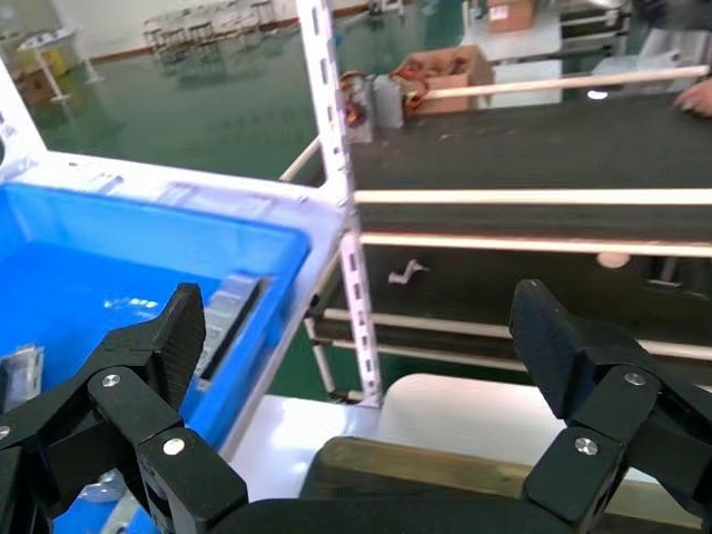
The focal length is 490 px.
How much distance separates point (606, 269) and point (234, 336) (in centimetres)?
127.9

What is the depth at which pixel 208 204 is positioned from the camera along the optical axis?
60.0 centimetres

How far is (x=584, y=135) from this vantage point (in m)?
1.271

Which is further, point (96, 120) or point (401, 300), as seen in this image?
point (96, 120)

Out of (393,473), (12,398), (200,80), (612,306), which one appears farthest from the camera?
(200,80)

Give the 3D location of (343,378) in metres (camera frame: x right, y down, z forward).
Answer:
(-0.045, 0.370, 1.593)

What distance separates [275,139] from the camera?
143.15 inches

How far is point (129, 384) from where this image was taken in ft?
0.334

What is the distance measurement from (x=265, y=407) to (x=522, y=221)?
0.637 meters

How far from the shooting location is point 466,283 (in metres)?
1.433

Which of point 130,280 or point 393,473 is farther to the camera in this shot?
point 393,473

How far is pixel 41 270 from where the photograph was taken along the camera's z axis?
487 millimetres

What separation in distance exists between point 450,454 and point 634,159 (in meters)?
0.872

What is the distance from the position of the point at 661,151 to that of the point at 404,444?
927 mm

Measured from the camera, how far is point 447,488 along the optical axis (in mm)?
551

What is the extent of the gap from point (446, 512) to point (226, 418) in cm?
23.5

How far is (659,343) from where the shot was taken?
1.160 meters

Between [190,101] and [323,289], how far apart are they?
11.664ft

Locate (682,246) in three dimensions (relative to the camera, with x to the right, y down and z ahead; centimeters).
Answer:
(60.6, -3.8, 93.1)

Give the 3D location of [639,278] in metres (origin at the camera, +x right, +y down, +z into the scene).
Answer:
(0.767, 0.033, 1.354)

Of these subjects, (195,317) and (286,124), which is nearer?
(195,317)

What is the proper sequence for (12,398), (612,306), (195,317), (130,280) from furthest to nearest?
(612,306) → (130,280) → (12,398) → (195,317)

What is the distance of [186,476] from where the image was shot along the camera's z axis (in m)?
0.077
